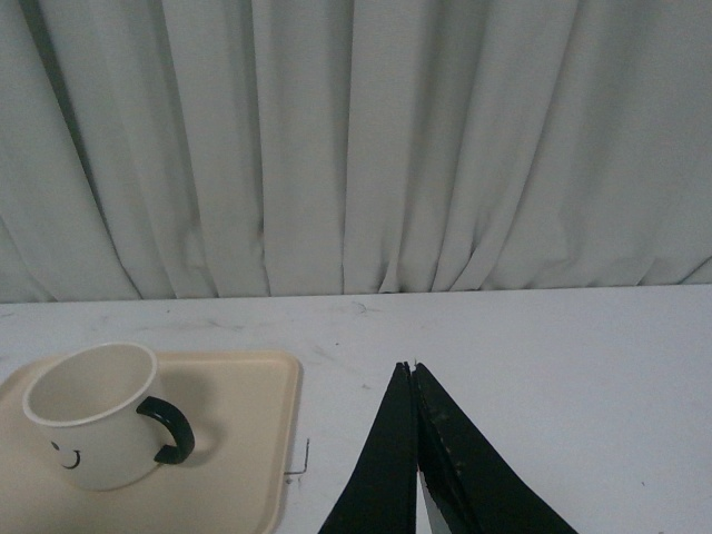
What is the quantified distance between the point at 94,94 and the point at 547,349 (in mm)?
575

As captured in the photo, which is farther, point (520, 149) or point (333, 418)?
point (520, 149)

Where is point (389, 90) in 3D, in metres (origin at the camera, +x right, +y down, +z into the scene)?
(0.033, -0.181, 0.440)

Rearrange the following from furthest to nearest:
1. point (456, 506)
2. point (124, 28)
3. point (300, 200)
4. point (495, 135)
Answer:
point (300, 200) > point (495, 135) > point (124, 28) > point (456, 506)

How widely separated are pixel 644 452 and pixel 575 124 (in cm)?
34.1

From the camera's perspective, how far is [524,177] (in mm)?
509

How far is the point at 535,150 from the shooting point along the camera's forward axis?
50.1 cm

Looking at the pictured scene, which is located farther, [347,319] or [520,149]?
[347,319]

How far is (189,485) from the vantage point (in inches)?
14.49

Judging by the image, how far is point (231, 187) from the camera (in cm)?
50.2

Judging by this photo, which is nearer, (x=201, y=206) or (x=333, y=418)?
(x=333, y=418)

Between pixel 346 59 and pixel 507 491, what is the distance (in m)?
0.455

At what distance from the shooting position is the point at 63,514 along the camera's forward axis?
0.347 m

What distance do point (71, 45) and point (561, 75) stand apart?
1.610ft

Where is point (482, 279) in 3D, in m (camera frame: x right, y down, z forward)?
(0.174, 0.010, 0.614)

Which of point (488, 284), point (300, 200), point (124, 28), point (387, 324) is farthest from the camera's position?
point (488, 284)

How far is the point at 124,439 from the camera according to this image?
0.332m

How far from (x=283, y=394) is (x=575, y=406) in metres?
0.301

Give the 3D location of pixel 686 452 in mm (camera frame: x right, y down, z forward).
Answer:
(301, 164, 400)

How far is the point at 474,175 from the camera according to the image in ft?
1.657

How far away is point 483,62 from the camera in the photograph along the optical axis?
0.436m

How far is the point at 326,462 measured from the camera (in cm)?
39.1

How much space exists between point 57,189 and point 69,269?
12.3 cm
